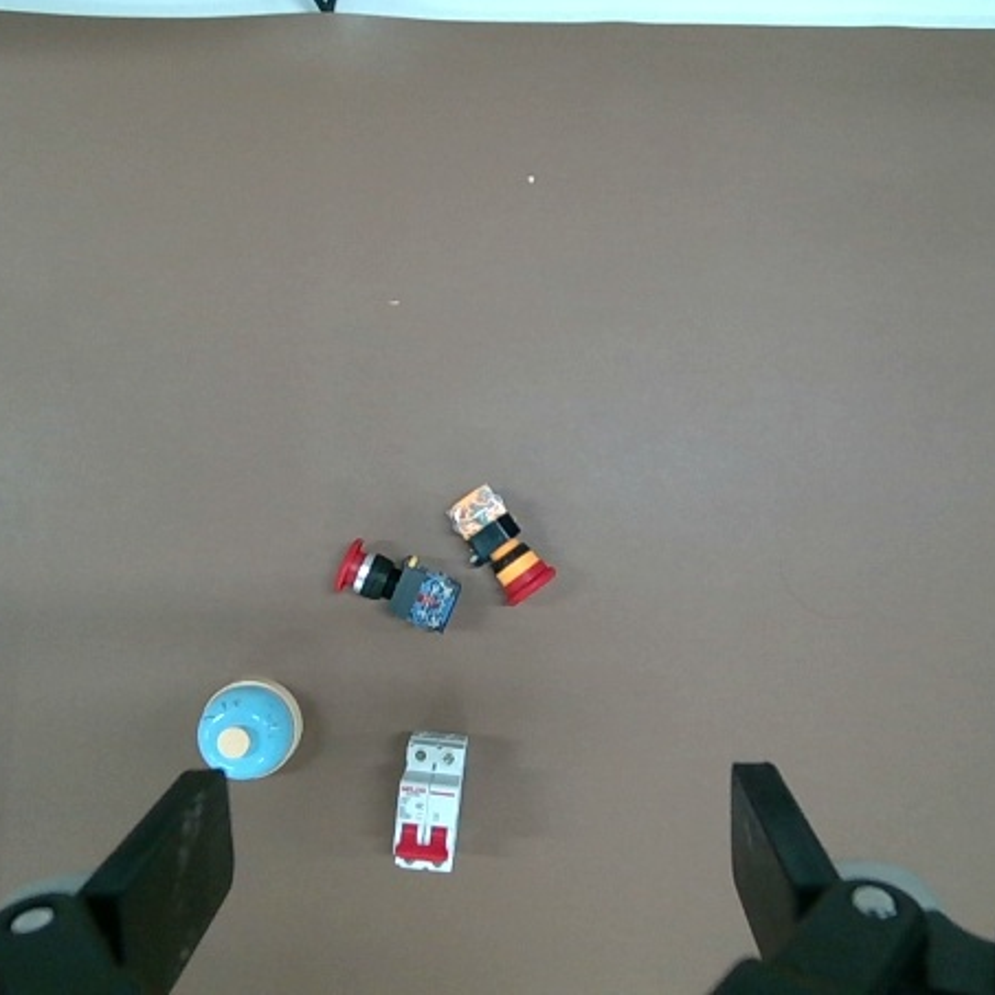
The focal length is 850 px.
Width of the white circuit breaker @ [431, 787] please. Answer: Approx. 0.037 m.
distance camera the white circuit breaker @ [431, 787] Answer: Approx. 0.506 m.
